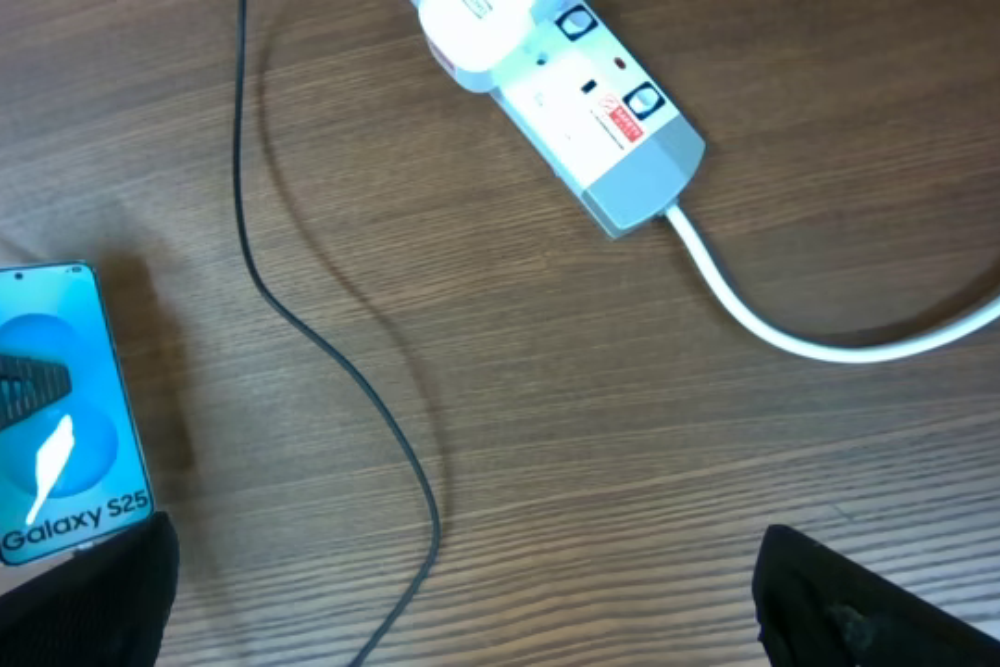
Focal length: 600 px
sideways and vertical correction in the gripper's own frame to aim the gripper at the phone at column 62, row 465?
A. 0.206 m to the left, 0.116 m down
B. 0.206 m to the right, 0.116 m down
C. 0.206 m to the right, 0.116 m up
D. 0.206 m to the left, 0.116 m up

A. 0.206 m to the left, 0.116 m down

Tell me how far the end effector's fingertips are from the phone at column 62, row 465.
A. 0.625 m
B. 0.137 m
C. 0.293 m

C. 0.293 m

